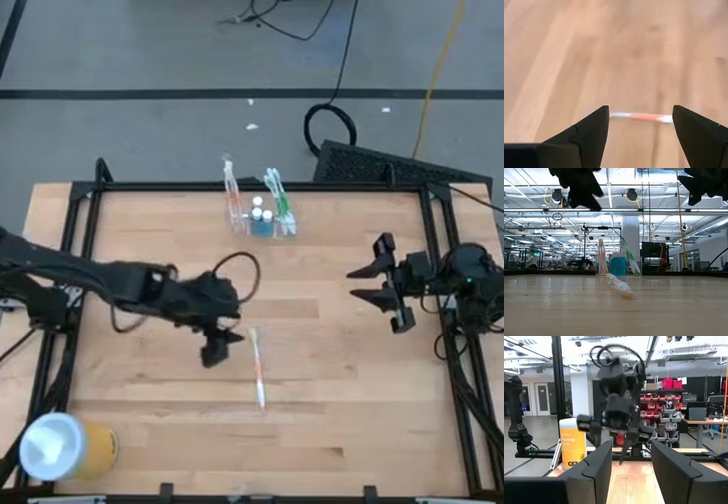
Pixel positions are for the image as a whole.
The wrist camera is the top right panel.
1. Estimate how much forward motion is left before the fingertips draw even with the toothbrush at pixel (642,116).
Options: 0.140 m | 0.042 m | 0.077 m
0.140 m
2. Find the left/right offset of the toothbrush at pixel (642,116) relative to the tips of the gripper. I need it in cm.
right by 1.8 cm
